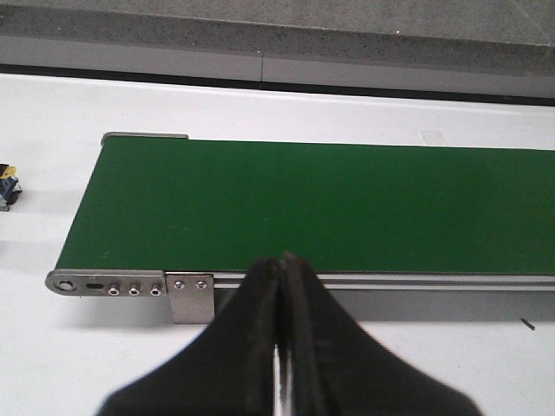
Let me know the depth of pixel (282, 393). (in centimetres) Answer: The depth is 10.3 cm.
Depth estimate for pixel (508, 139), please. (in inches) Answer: That's 22.2 in.
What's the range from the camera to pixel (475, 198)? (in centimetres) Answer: Looks like 38.0 cm.
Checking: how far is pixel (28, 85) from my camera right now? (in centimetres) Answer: I'd say 56.5 cm.
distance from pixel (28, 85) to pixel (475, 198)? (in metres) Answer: Estimated: 0.557 m.
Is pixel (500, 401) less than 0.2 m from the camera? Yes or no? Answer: No.
